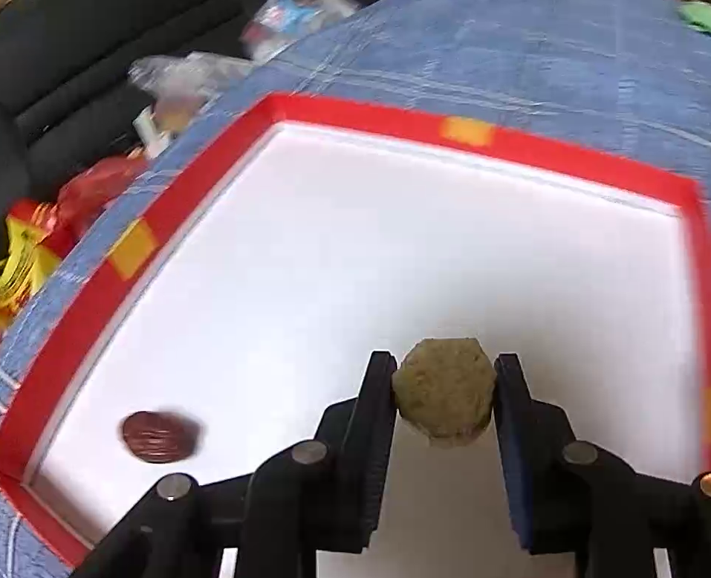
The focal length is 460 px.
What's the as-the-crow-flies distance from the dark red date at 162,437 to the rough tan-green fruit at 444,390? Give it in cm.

My estimate is 10.4 centimetres.

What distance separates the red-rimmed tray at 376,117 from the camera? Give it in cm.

24.6 centimetres, roughly.

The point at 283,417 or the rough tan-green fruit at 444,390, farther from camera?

The point at 283,417.

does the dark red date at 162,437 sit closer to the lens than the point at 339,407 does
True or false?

false

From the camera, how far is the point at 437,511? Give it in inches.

I'd say 5.4 inches.

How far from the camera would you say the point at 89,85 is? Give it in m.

It's roughly 0.772 metres from the lens.

